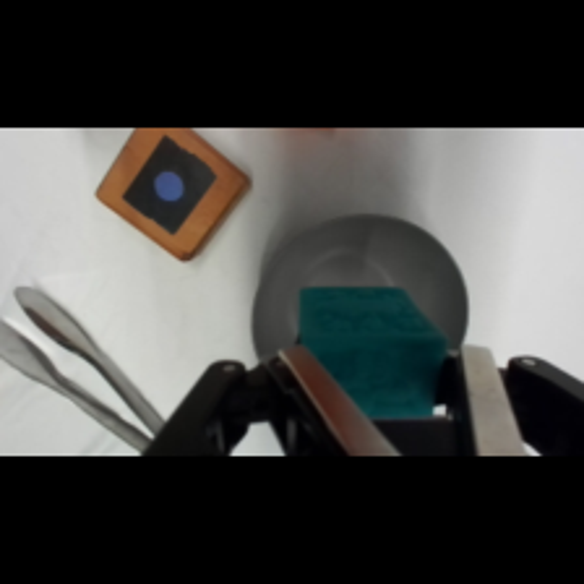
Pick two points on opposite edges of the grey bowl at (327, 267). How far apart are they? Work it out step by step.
True span ≈ 16.4 cm
Opposite edges: (257, 290), (460, 276)
Span in the image = √((460 − 257)² + (290 − 276)²) = 203 px
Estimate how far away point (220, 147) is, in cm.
27.6
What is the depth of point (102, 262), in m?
0.299
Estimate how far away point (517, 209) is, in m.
0.295
